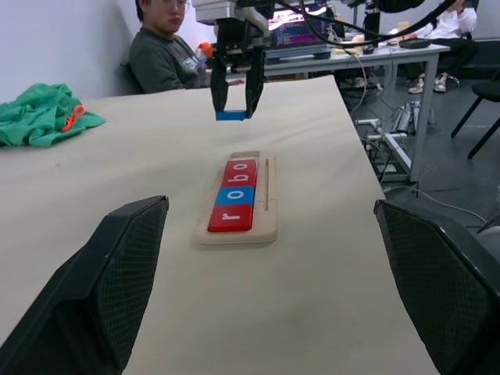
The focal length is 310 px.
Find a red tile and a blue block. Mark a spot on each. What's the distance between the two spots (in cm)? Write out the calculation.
Red tile: pixel (228, 218), depth ≈ 22.7 cm
Blue block: pixel (242, 194), depth ≈ 25.6 cm
Difference in the image plane ≈ 1.9 cm
Depth difference = 25.6 - 22.7 = 2.9 cm
Distance = sqrt(difference in the image plane^2 + depth difference^2) = sqrt(1.9^2 + 2.9^2) = 3.5 cm
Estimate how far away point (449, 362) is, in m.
0.065
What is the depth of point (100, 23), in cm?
96.5
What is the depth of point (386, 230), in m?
0.097
